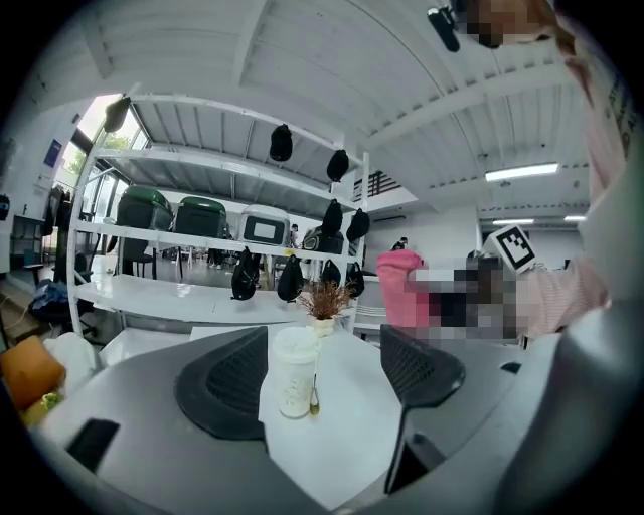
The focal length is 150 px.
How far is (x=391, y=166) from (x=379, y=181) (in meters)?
2.030

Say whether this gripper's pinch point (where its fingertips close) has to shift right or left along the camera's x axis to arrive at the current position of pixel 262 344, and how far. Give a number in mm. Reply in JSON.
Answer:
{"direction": "left", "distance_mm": 44}

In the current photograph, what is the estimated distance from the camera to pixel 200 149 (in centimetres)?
97.3

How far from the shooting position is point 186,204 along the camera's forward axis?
64.8 cm

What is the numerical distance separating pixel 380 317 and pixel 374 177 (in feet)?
14.462

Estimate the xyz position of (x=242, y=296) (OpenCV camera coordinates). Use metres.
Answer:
(-0.422, 0.214, 0.709)

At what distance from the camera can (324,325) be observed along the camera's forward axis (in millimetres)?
605

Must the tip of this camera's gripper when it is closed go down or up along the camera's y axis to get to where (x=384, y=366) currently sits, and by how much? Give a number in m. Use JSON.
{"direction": "down", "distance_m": 0.019}

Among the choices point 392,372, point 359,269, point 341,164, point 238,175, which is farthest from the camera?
point 359,269

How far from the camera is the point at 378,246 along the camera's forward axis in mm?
4927

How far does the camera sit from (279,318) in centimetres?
80.4

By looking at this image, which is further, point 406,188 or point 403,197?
point 403,197

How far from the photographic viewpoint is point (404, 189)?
365.6 centimetres

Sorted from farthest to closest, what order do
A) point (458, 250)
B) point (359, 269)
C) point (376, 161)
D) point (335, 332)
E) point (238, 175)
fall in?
point (458, 250)
point (376, 161)
point (359, 269)
point (238, 175)
point (335, 332)

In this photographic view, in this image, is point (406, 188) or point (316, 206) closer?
point (316, 206)

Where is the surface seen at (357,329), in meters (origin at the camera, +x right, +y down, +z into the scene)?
(0.303, 0.685, 1.289)

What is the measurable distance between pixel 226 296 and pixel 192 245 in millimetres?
519

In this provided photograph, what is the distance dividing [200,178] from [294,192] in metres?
0.675

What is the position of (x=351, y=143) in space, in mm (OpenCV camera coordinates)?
(349, -1434, 1687)

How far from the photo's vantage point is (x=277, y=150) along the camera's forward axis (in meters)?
0.778

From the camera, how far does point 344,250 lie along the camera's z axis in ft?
4.914

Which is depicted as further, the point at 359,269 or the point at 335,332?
the point at 359,269

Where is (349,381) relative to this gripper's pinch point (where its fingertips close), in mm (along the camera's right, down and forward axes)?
(63, 305, 241)

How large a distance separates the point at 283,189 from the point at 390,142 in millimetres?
2086

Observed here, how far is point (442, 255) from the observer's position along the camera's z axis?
3.479 meters

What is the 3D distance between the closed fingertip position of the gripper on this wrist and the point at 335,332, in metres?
0.625

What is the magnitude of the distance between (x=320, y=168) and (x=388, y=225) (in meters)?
4.042
